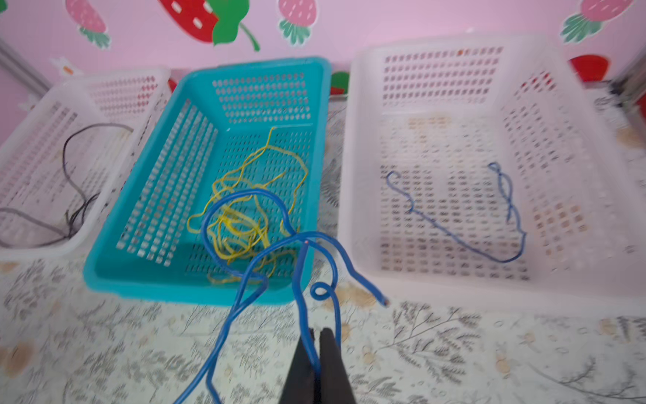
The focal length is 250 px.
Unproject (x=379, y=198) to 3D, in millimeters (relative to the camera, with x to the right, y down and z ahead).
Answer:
(83, -4, 370)

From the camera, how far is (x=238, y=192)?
0.397 m

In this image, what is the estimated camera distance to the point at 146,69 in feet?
1.499

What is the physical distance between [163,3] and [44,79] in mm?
423

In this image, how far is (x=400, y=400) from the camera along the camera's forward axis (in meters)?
0.262

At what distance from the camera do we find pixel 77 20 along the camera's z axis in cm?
45.8

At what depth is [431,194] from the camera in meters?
0.363

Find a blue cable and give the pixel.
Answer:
(241, 194)

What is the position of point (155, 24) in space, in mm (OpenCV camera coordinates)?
(-309, -308, 450)

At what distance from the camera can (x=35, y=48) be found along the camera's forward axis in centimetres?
51.3

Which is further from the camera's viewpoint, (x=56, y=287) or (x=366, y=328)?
(x=56, y=287)

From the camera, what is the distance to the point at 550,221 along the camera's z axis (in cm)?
29.6

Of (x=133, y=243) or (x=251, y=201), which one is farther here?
(x=251, y=201)

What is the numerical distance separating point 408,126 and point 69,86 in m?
0.661

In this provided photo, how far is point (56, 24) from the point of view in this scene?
46.9 cm

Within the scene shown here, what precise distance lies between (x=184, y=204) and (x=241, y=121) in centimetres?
18.4

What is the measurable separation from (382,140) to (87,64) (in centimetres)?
65.9

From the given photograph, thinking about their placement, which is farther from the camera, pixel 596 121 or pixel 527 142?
pixel 527 142
